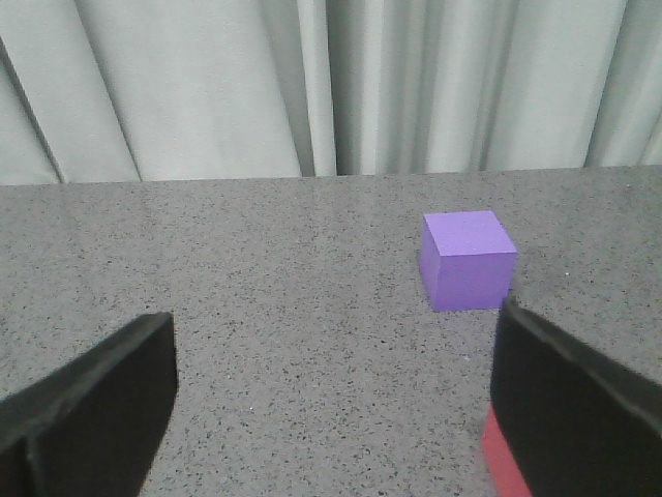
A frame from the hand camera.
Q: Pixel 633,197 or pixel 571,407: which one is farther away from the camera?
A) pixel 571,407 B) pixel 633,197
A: B)
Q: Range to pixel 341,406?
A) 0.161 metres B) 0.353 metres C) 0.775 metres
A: B)
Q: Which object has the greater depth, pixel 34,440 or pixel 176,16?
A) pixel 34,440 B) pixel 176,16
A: B)
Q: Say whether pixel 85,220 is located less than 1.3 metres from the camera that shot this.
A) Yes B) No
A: A)
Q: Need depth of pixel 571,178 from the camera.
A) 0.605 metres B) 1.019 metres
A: A)
